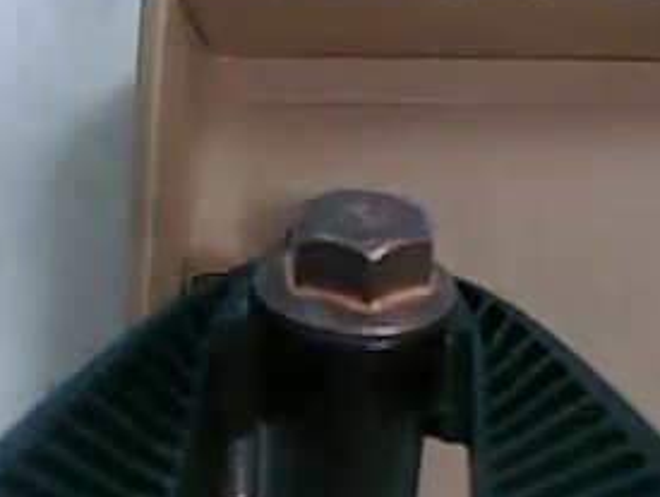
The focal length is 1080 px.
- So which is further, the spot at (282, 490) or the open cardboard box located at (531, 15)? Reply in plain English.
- Of the spot at (282, 490) and the open cardboard box located at (531, 15), the one farther from the camera is the open cardboard box located at (531, 15).
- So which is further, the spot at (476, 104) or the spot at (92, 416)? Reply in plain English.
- Of the spot at (476, 104) and the spot at (92, 416), the one farther from the camera is the spot at (476, 104).
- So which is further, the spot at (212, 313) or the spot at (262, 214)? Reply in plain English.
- Of the spot at (212, 313) and the spot at (262, 214), the one farther from the camera is the spot at (262, 214).
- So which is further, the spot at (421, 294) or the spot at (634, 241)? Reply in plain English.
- Of the spot at (421, 294) and the spot at (634, 241), the one farther from the camera is the spot at (634, 241).
